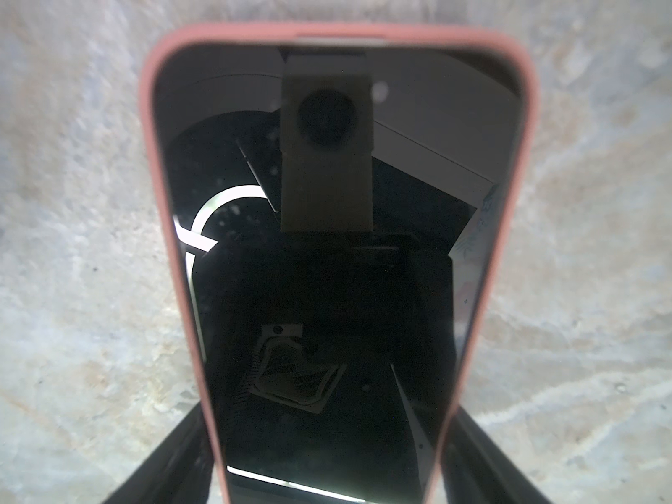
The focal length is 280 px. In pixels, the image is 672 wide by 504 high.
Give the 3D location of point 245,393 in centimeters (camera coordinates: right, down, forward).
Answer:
(-2.9, 4.3, 8.9)

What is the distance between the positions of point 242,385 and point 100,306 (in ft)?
0.15

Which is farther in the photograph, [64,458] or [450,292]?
[64,458]

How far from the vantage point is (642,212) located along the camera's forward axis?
0.245 feet

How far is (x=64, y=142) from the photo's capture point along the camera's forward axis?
0.206 feet

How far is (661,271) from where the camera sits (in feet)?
0.27

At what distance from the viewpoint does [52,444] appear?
99 mm

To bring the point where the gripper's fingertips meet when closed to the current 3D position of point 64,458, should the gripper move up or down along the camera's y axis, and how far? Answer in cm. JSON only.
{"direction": "down", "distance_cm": 2.2}

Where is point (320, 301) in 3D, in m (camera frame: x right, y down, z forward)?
(-0.005, 0.013, 0.080)

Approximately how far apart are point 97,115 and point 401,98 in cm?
6.7

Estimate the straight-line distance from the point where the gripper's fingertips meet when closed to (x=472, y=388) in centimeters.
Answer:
5.0

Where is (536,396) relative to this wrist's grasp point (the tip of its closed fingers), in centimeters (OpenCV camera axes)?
(7.2, -0.5, 0.4)

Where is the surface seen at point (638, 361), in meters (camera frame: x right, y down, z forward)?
(0.096, 0.033, 0.093)

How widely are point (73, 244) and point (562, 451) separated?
0.570 ft

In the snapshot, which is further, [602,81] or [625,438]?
[625,438]

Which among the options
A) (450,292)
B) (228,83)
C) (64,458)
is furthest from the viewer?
(64,458)

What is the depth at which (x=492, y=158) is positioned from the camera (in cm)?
6.8

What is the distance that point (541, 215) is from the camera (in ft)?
0.24

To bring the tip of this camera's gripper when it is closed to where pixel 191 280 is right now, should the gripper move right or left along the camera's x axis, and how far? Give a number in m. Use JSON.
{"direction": "left", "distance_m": 0.035}

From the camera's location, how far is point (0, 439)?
9.8 cm

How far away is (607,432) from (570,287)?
6.6 centimetres

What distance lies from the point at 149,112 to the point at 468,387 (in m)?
0.12

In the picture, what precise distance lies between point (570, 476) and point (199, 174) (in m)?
0.17

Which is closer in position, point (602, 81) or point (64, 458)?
point (602, 81)

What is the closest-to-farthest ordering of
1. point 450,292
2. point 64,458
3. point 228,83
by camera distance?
point 228,83
point 450,292
point 64,458

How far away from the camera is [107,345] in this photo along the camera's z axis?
8.4 cm

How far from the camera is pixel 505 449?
10.8cm
